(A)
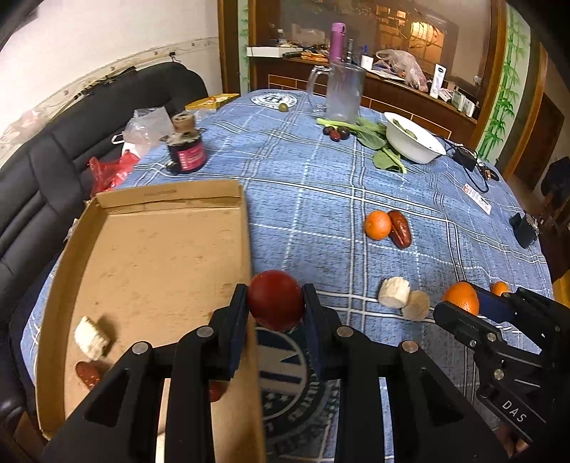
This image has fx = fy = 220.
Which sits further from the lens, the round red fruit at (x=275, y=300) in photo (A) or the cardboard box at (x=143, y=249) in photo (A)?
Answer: The cardboard box is the farther one.
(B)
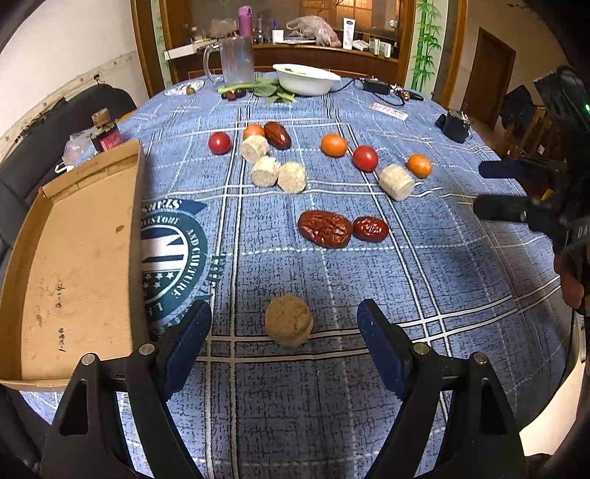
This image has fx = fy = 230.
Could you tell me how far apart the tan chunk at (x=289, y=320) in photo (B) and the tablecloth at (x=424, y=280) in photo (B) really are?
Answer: Roughly 12.1 centimetres.
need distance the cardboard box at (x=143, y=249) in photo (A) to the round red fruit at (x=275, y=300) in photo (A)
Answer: Somewhere around 18.2 centimetres.
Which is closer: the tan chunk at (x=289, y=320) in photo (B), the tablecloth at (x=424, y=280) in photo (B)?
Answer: The tan chunk is the nearer one.
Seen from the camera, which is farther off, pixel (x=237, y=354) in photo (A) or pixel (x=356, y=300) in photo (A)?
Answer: My answer is pixel (x=356, y=300) in photo (A).
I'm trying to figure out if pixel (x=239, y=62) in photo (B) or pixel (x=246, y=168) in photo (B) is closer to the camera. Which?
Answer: That's pixel (x=246, y=168) in photo (B).
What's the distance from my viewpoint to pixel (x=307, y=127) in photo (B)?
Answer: Estimated at 31.5 centimetres.
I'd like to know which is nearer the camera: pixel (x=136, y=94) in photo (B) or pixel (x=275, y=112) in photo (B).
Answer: Pixel (x=275, y=112) in photo (B), it seems.
